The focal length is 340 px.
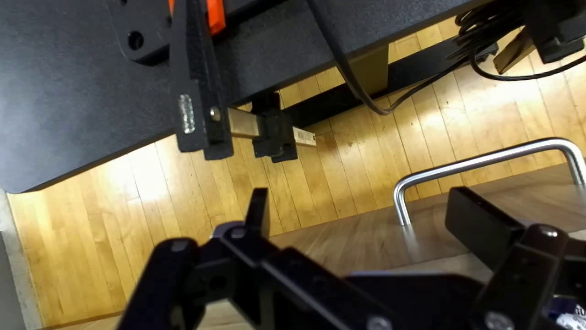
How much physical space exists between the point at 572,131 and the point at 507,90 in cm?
17.8

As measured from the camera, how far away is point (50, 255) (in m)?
1.314

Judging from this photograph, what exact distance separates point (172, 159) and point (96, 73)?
96.4 centimetres

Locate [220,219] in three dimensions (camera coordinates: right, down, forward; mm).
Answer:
(-243, 176, 1090)

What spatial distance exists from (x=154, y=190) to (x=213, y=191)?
0.761 feet

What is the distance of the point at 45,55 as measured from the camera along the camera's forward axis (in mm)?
242

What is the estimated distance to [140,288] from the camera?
91 millimetres

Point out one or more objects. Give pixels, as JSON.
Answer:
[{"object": "metal handle", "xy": [476, 163]}]

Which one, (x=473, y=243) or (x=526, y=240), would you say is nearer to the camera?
(x=526, y=240)

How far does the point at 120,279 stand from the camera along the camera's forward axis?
1.215 m

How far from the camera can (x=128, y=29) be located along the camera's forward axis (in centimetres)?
20.6

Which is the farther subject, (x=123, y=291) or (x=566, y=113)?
(x=123, y=291)

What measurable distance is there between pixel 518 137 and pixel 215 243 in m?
0.943

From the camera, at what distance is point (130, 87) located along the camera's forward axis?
22.0cm

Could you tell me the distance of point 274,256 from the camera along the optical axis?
0.316ft

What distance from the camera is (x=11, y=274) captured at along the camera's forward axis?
1.384 meters

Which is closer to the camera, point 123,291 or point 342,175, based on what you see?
point 342,175

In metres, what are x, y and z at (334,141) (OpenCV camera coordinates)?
(0.113, -0.067, 0.971)
